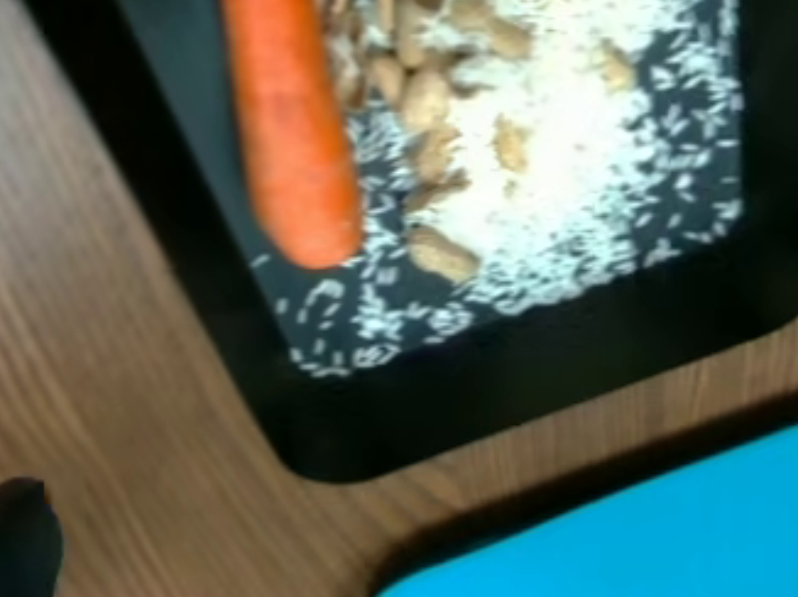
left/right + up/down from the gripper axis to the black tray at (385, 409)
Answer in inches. 0.7 inches to the left; 3.9 inches down
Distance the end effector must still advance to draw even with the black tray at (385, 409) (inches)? 5.8 inches
